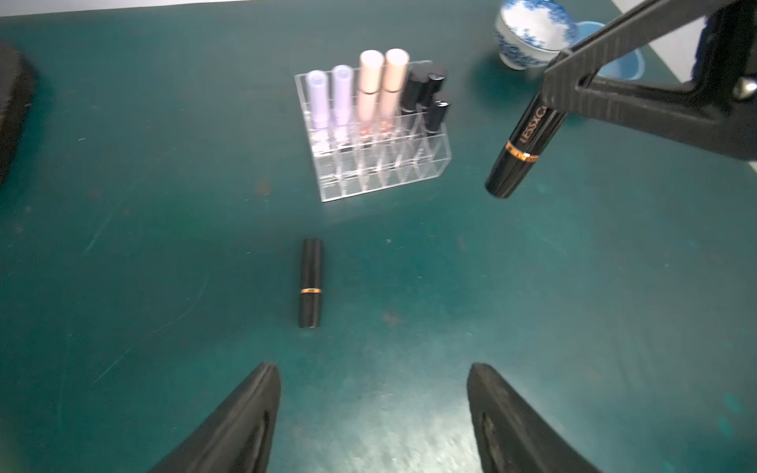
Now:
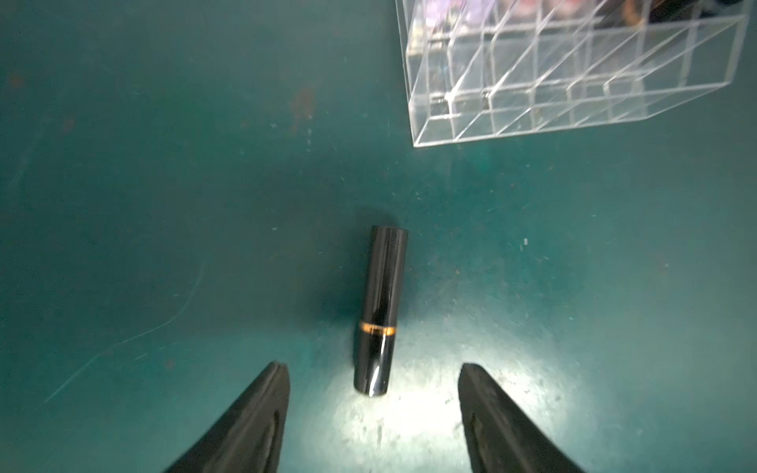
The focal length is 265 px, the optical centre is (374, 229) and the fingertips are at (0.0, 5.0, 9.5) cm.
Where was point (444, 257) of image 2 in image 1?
[347, 255]
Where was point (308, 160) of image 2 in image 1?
[267, 215]
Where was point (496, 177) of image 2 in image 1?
[369, 211]
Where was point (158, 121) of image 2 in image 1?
[180, 205]
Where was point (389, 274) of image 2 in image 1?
[314, 261]
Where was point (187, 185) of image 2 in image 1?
[197, 236]
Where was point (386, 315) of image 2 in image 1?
[315, 282]
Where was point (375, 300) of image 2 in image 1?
[308, 276]
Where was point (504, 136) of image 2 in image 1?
[369, 191]
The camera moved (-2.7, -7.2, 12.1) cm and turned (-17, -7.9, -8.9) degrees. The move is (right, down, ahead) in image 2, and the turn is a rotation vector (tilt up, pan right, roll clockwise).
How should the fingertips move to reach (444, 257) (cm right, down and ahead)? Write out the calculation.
Match in image 1: (347, 255)
Lens distortion: small
With the camera's turn undone = (347, 255) rotated by (17, 7.9, 8.9) degrees = (386, 174)
Shift in y = 174 - 257 = -83 px
Pixels from centre = 174 - 229 = -55 px
Depth = (focal length × move down - pixels from centre × move ahead) / shift = (265 × (-7.2) - (-55) × 12.1) / (-83) = (-1908 - (-665.5)) / (-83) = -1242.5 / (-83) = 15.0 cm
Right of the camera = (x - centre x) × depth / focal length = (444 - 374) × 15.0 / 265 = 4.0 cm
Down from the camera = (y - centre y) × depth / focal length = (257 - 229) × 15.0 / 265 = 1.6 cm
Offset = (right, down, depth) - fingertips = (4.0, 1.6, 15.0) - (0.0, 5.0, 9.5) = (4.0, -3.4, 5.5) cm
If I closed now, would that point be between the fingertips? no
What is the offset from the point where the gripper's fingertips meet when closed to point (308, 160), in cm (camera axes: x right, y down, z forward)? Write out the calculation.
Match in image 1: (267, 215)
Lens distortion: small
With the camera's turn undone = (267, 215) rotated by (17, 7.9, 8.9) degrees = (311, 121)
Shift in y = 121 - 160 = -39 px
Pixels from centre = 121 - 229 = -108 px
Depth = (focal length × move down - pixels from centre × move ahead) / shift = (265 × (-7.2) - (-108) × 12.1) / (-39) = (-1908 - (-1306.8)) / (-39) = -601.2 / (-39) = 15.4 cm
Right of the camera ≈ -3.8 cm
Down from the camera ≈ -3.8 cm
Offset = (right, down, depth) - fingertips = (-3.8, -3.8, 15.4) - (0.0, 5.0, 9.5) = (-3.8, -8.8, 5.9) cm
If I closed now, would that point be between the fingertips? no
